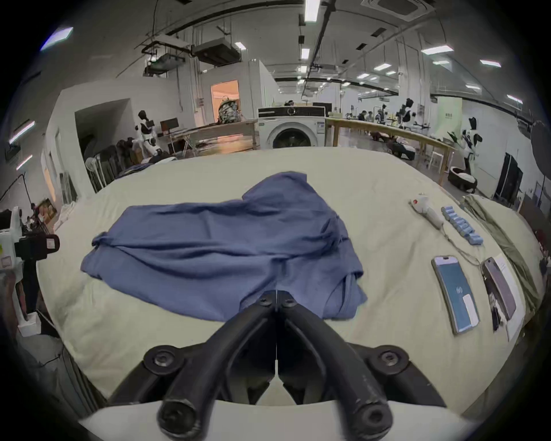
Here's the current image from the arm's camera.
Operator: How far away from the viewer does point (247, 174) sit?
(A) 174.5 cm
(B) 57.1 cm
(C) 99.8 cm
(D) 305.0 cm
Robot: (B) 57.1 cm
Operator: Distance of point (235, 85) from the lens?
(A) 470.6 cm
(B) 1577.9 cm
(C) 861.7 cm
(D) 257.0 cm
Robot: (A) 470.6 cm
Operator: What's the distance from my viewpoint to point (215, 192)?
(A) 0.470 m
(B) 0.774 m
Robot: (A) 0.470 m
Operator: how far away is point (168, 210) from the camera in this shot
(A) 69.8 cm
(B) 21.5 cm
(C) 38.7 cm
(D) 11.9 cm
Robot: (C) 38.7 cm
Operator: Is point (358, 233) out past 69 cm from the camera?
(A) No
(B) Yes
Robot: (A) No
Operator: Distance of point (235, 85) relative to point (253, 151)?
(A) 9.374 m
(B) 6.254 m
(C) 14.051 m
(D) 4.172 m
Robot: (B) 6.254 m
